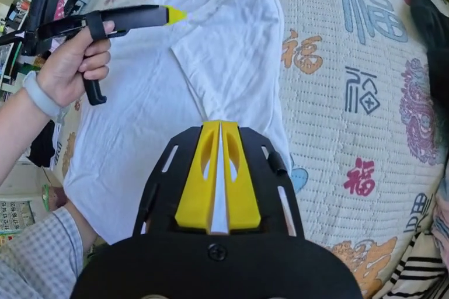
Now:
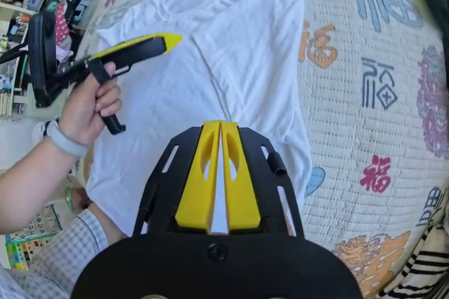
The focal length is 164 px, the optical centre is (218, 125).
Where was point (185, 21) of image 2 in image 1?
[181, 24]
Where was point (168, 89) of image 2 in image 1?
[157, 85]
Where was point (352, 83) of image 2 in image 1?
[335, 88]
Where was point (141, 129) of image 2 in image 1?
[125, 124]
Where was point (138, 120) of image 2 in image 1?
[124, 113]
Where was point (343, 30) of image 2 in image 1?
[329, 41]
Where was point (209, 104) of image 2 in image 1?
[196, 101]
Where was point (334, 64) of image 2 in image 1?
[318, 71]
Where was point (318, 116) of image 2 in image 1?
[302, 118]
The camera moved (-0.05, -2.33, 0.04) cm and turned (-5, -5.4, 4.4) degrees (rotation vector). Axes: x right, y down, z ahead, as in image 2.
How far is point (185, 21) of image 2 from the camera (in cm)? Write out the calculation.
In image 1: (181, 24)
Lens distortion: too large to triangulate
Depth ~ 27.1 cm
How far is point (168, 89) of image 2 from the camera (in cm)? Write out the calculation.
In image 1: (157, 85)
Lens distortion: small
Corrected for the turn = (157, 85) rotated by (5, 5.4, -4.4) degrees = (169, 75)
Shift in y = 75 - 89 = -14 px
Pixels from centre = 75 - 125 = -50 px
Depth = (focal length * move down - pixels from centre * move ahead) / shift = (164 * (-2.33) - (-50) * 0.04) / (-14) = (-382.12 - (-2)) / (-14) = -380.12 / (-14) = 27.2 cm
